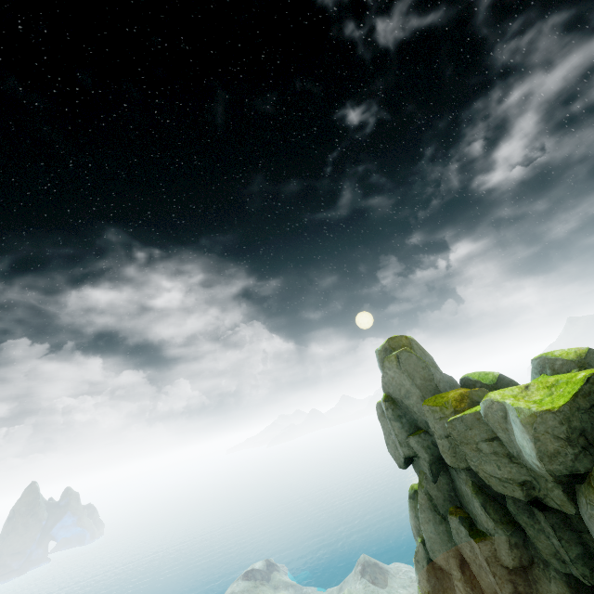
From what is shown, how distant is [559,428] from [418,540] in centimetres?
1061

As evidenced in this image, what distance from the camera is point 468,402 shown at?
1138 centimetres

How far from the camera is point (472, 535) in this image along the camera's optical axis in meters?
11.4

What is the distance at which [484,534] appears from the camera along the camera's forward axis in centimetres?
1105

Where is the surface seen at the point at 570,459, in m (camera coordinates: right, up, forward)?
(6.55, -3.91, 7.12)

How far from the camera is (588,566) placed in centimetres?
830

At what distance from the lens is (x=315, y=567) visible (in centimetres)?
7906

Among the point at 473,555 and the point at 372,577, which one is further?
the point at 372,577

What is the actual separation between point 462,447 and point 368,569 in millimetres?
54509

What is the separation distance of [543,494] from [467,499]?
4099 mm

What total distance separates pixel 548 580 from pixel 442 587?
5180 mm

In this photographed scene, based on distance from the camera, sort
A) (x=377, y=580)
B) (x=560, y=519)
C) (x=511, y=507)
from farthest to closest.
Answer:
(x=377, y=580) → (x=511, y=507) → (x=560, y=519)

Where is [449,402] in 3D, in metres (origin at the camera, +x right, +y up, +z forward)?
(6.07, -4.19, 11.81)

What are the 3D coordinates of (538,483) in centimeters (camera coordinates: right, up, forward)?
(705, -542, 866)

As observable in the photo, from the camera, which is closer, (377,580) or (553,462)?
(553,462)

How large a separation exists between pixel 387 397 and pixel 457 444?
4249 mm

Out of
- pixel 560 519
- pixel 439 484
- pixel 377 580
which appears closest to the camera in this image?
pixel 560 519

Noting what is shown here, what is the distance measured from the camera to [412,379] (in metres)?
14.4

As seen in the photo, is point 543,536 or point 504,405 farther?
point 543,536

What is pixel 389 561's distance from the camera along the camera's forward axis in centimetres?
7262

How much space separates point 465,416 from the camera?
33.4ft

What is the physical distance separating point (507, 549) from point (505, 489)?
2850 mm

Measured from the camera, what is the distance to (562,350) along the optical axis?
10.9 m
